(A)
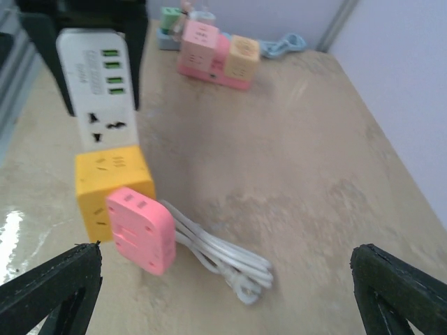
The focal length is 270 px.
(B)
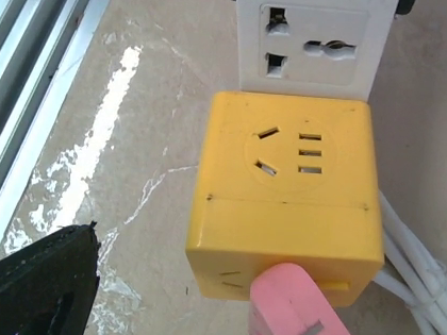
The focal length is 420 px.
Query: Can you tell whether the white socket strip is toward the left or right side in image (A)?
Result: Left.
